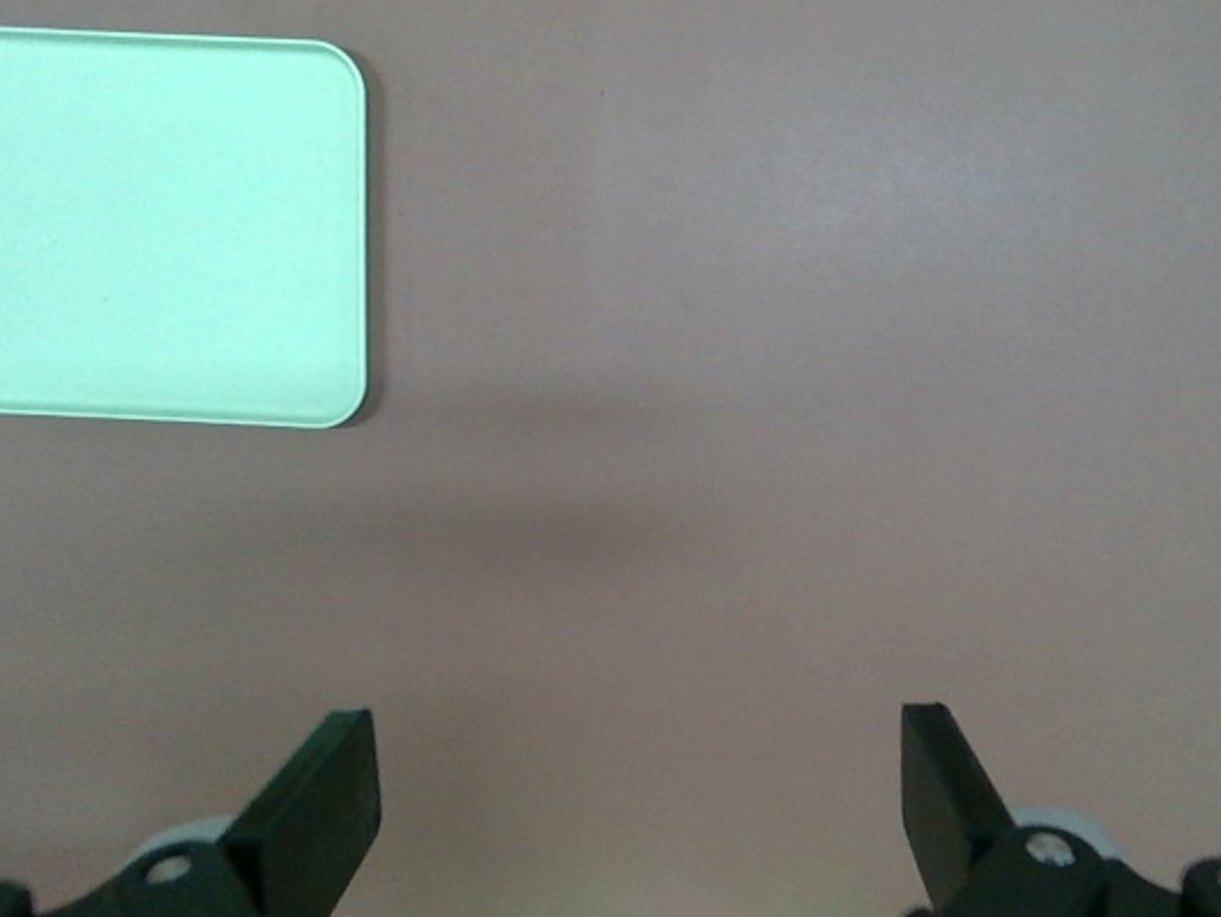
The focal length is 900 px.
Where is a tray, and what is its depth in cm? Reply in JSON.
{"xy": [164, 185], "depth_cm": 62.0}
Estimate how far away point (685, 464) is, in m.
0.639
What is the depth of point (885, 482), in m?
0.638
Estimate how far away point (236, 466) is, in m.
0.648
